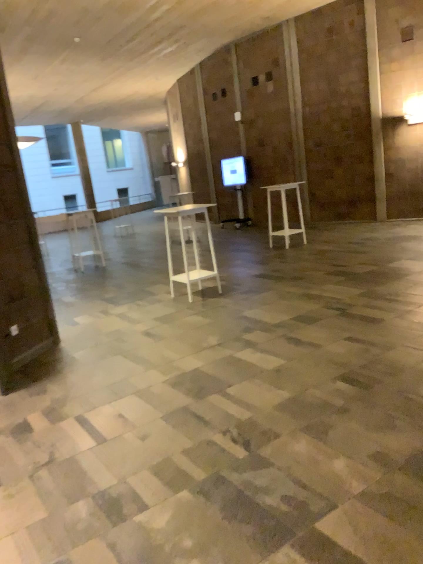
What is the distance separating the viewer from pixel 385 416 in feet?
9.04

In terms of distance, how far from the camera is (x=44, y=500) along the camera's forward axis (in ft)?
7.95

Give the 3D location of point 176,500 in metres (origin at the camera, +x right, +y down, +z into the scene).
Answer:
(-0.17, 1.09, 2.29)

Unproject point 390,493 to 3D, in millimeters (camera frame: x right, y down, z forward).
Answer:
(819, 993, 2146)

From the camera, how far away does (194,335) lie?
471 cm

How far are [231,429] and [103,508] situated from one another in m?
0.88

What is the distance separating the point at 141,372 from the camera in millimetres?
3943

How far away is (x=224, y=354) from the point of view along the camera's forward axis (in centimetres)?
408

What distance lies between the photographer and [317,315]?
4.73m

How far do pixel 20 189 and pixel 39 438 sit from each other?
270 cm

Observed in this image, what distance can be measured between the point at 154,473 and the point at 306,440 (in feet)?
2.81

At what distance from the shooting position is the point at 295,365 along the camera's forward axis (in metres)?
3.64

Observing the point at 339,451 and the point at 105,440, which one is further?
the point at 105,440

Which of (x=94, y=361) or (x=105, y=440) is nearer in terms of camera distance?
(x=105, y=440)

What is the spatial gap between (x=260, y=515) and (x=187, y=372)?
1.77m

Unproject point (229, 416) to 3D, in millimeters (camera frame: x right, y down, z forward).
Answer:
(119, 901, 3014)

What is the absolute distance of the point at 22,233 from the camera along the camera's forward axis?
466cm

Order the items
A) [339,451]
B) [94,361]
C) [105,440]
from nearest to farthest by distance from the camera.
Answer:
1. [339,451]
2. [105,440]
3. [94,361]

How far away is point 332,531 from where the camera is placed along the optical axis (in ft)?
6.48

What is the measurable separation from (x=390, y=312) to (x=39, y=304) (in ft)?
11.3

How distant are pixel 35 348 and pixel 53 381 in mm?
643

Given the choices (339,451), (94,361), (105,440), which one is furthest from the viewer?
(94,361)
